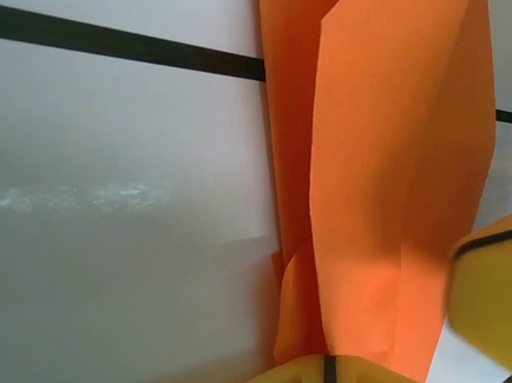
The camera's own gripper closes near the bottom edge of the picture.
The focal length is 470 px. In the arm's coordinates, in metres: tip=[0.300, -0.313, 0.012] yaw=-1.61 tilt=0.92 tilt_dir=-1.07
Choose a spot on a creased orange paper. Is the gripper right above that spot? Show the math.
Creased orange paper: at (363, 244)
Spot straight below the gripper: (307, 370)
Error right in the picture ≈ 0.013 m
Error up in the picture ≈ 0.026 m
Picture right, in the arm's axes = (cos(yaw), sin(yaw)) = (cos(-1.61), sin(-1.61)) = (-0.039, -0.999)
Picture up, in the arm's axes = (-sin(yaw), cos(yaw)) = (0.999, -0.039)
Move = error right * picture right + error up * picture up = 0.013 * (-0.039, -0.999) + 0.026 * (0.999, -0.039) = (0.025, -0.014) m
New position = tip + move = (0.300, -0.313) + (0.025, -0.014) = (0.325, -0.327) m
Length of the move = sqrt(0.025^2 + (-0.014)^2) = 0.029 m
Lined up (within 0.02 m)? 0.029 >= 0.02, so no
